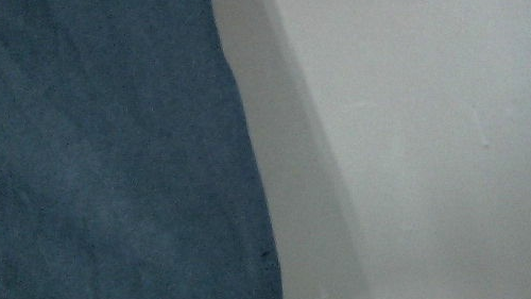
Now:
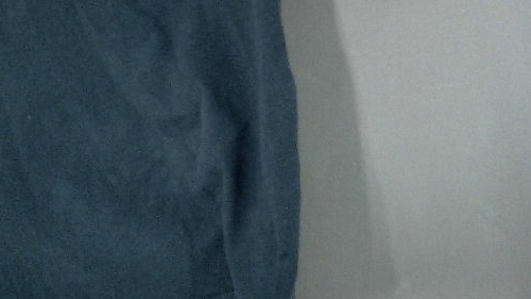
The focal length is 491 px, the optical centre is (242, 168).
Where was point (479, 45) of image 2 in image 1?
[392, 65]
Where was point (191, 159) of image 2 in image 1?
[113, 175]
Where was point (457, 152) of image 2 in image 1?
[371, 168]
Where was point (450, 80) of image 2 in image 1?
[365, 98]
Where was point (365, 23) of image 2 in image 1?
[285, 43]
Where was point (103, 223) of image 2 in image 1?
[27, 238]
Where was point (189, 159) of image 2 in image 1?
[111, 175]
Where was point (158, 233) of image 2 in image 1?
[81, 248]
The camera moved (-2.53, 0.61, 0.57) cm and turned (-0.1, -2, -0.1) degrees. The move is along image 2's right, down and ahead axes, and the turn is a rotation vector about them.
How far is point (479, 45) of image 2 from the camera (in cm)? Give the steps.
Same point in image 1: (392, 65)
Lens distortion: small
Without the rotation = (392, 65) rotated by (0.1, 2, 0.1) degrees = (411, 63)
Parallax in x = 411 - 479 = -68 px
Pixels from centre = 411 - 242 = 169 px
Depth = (focal length * move right - pixels from centre * move ahead) / parallax = (491 * (-2.53) - 169 * 0.57) / (-68) = (-1242.23 - 96.33) / (-68) = -1338.56 / (-68) = 19.7 cm
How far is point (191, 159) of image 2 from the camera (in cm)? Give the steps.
Same point in image 1: (113, 175)
Lens distortion: small
Without the rotation = (113, 175) rotated by (0.1, 2, 0.1) degrees = (131, 174)
Parallax in x = 131 - 191 = -60 px
Pixels from centre = 131 - 242 = -111 px
Depth = (focal length * move right - pixels from centre * move ahead) / parallax = (491 * (-2.53) - (-111) * 0.57) / (-60) = (-1242.23 - (-63.27)) / (-60) = -1178.96 / (-60) = 19.6 cm
